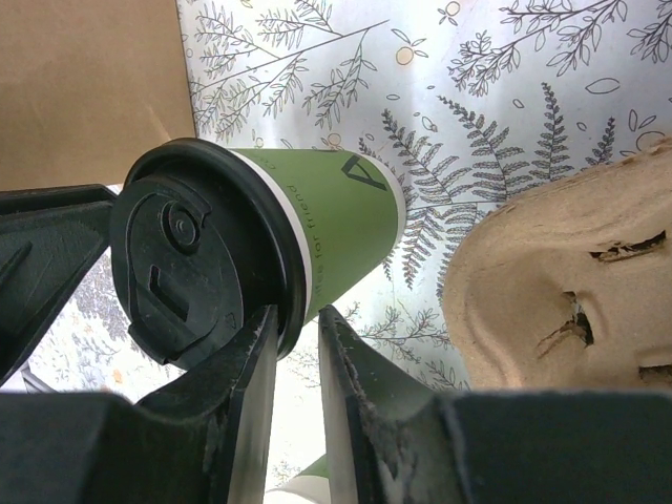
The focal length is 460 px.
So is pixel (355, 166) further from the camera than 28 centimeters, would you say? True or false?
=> false
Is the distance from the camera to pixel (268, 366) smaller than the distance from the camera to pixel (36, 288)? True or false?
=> true
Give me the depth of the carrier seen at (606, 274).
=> 17.0 centimeters
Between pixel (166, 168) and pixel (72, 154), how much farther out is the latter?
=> 9.1 centimeters
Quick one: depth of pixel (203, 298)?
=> 15.1 centimeters
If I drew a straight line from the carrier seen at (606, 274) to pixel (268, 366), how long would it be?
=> 12.7 centimeters
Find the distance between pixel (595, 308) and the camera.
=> 17.3 centimeters
